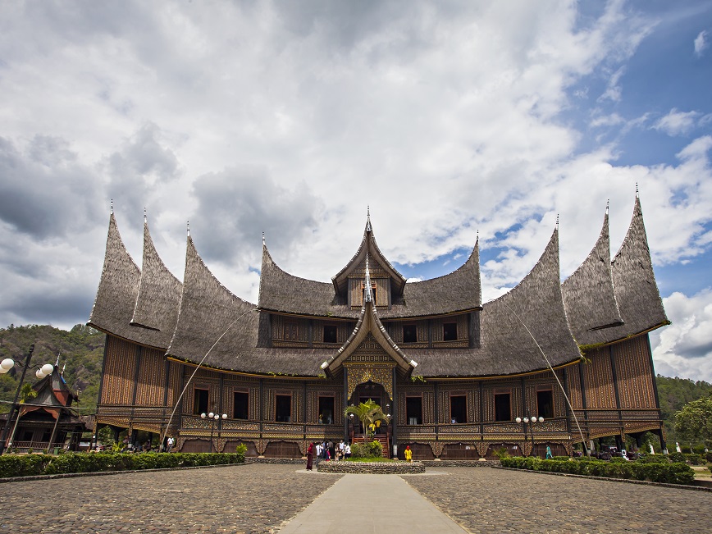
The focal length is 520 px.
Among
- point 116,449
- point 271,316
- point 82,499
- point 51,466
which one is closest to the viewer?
point 82,499

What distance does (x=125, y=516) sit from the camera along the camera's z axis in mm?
7403

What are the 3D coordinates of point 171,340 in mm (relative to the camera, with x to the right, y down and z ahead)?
(-9465, 3758, 26890)

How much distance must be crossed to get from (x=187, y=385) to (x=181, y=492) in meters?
14.7

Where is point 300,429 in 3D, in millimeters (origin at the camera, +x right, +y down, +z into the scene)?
(-2827, 8339, 26697)

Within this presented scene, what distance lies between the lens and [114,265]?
96.6 ft

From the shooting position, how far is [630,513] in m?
8.36

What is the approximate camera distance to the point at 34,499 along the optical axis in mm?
8915

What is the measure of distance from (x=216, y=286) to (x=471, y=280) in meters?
15.4

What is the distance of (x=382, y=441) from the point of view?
25.0 meters

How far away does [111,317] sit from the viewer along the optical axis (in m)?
27.1

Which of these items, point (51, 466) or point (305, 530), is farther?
point (51, 466)

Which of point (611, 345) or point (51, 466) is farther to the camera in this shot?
point (611, 345)

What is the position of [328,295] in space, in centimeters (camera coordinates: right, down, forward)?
(-171, 182, 3262)

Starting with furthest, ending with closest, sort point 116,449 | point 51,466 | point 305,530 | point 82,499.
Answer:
point 116,449 → point 51,466 → point 82,499 → point 305,530

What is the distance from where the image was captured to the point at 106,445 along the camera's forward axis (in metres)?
27.7

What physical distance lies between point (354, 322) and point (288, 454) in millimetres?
8111

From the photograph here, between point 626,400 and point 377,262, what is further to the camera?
point 377,262

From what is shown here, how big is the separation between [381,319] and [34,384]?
21.6m

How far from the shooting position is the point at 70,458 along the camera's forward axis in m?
14.2

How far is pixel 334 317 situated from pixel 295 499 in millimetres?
20240

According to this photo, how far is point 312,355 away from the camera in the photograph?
29.2 m

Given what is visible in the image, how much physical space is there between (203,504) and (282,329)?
2123 cm
